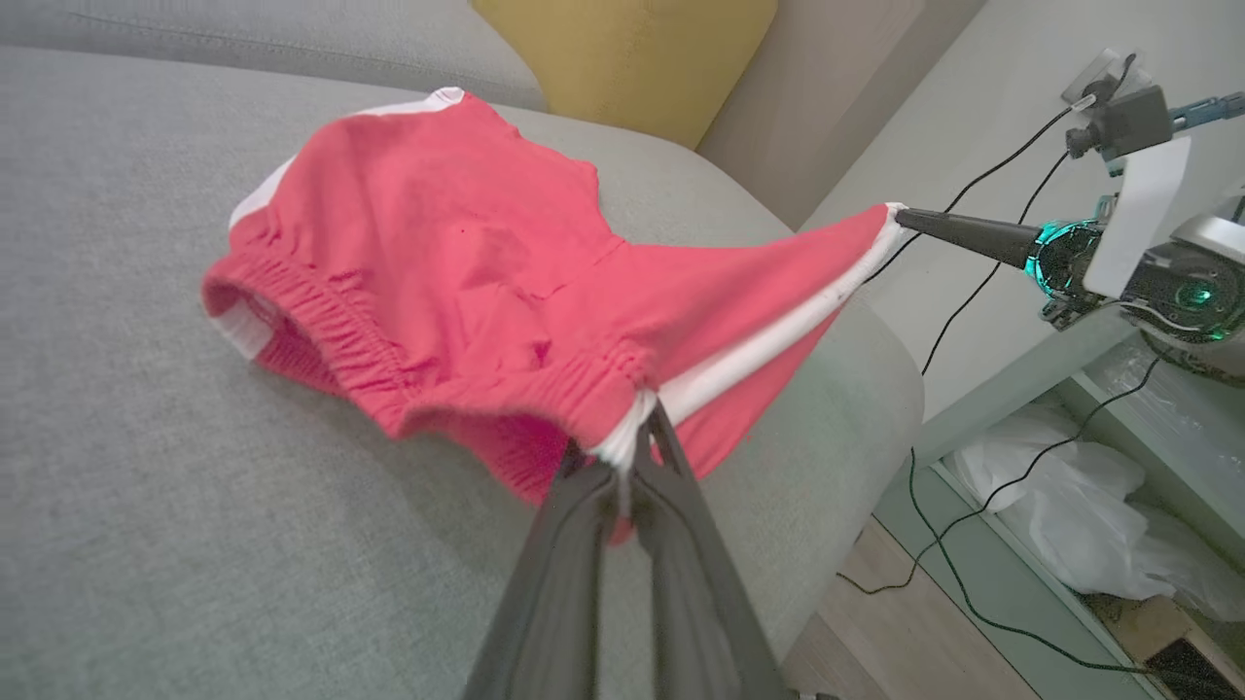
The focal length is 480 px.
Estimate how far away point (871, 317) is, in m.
0.519
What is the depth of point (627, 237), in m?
0.382
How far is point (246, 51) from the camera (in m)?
0.404
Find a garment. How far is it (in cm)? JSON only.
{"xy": [467, 282], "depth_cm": 22.1}
